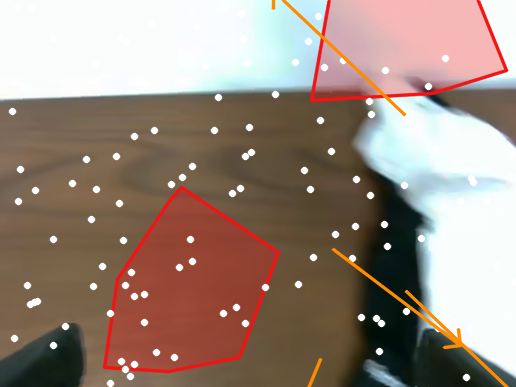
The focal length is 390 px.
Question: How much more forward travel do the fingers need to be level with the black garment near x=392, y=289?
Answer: 202 millimetres

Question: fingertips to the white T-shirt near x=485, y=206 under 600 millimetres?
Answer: yes

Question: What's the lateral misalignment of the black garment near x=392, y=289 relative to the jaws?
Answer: right 117 millimetres

